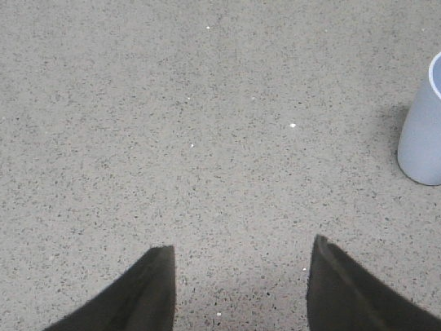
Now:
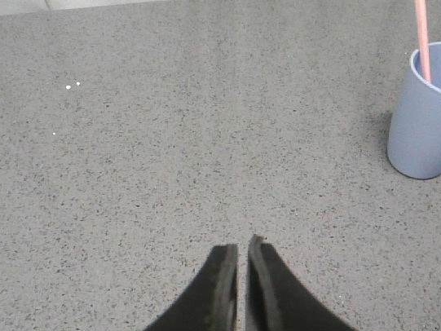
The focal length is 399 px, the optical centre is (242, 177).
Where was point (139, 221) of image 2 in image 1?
[138, 234]
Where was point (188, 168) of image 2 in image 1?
[187, 173]
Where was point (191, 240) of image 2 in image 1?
[191, 255]
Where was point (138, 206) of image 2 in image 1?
[136, 217]
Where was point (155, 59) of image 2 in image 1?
[150, 40]
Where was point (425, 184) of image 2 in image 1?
[435, 191]
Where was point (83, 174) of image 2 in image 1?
[79, 180]
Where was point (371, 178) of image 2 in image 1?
[378, 184]
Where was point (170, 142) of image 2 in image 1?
[168, 142]
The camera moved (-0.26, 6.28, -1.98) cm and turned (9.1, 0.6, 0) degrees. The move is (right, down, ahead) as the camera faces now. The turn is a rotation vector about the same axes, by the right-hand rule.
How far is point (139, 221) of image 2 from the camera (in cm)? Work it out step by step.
Match in image 1: (138, 234)
Lens distortion: small
With the camera's turn undone = (138, 234) rotated by (-9.1, -0.6, 0) degrees = (130, 301)
Shift in y = 301 − 221 = 80 px
Pixels from centre = 301 − 177 = 124 px
Depth = (focal length × move down − pixels from centre × move ahead) ÷ shift = (399 × 6.28 − 124 × (-1.98)) ÷ 80 = (2505.72 − (-245.52)) ÷ 80 = 2751.24 ÷ 80 = 34.4 cm
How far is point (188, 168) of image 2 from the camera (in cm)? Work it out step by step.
Match in image 1: (187, 173)
Lens distortion: small
With the camera's turn undone = (187, 173) rotated by (-9.1, -0.6, 0) degrees = (182, 237)
Shift in y = 237 − 168 = 69 px
Pixels from centre = 237 − 177 = 60 px
Depth = (focal length × move down − pixels from centre × move ahead) ÷ shift = (399 × 6.28 − 60 × (-1.98)) ÷ 69 = (2505.72 − (-118.8)) ÷ 69 = 2624.52 ÷ 69 = 38.0 cm
